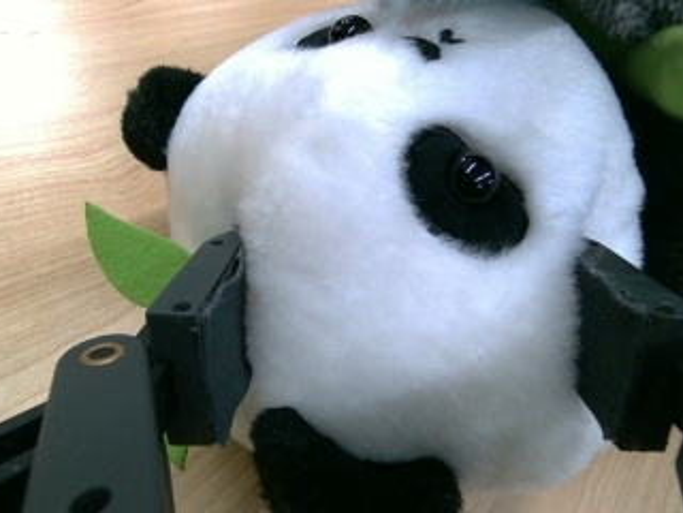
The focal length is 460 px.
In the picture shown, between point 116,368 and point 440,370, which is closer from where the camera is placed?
point 116,368

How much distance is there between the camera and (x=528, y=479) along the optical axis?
8.7 cm

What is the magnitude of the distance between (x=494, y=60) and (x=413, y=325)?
0.06 m

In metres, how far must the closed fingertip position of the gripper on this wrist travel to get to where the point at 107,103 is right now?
0.15

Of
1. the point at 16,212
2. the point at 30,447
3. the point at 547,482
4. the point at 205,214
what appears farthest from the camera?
the point at 16,212

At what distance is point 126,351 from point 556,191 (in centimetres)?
8.4

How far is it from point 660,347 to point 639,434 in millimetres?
15

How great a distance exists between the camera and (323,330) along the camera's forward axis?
91 mm

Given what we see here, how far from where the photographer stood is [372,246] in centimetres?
9.2

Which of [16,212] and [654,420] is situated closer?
[654,420]

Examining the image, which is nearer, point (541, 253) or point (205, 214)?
point (541, 253)

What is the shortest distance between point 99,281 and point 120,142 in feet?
0.21

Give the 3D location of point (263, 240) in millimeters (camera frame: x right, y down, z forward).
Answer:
(-15, -3, 88)

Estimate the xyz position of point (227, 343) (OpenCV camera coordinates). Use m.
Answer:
(-0.019, 0.015, 0.078)

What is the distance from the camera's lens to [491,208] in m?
0.10

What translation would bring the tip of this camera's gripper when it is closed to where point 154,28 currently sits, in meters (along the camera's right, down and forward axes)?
(-0.104, -0.114, 0.118)

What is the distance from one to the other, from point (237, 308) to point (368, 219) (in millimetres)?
31

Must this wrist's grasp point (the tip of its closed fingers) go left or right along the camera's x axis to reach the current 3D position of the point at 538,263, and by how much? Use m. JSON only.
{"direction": "right", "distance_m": 0.023}

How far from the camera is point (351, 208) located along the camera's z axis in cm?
9.3

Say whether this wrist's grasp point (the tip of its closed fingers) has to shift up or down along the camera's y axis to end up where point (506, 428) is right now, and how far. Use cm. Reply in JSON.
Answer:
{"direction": "down", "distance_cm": 3.1}

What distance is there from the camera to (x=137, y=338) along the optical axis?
0.07 meters

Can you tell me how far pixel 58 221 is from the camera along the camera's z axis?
0.15m

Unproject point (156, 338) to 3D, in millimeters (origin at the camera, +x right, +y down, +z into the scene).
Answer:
(-27, 12, 69)

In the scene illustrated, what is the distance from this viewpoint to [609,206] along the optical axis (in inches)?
3.75

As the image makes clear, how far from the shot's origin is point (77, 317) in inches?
5.40

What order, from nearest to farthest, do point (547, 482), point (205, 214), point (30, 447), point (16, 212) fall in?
point (30, 447) → point (547, 482) → point (205, 214) → point (16, 212)

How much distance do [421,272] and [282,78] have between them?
5.4 cm
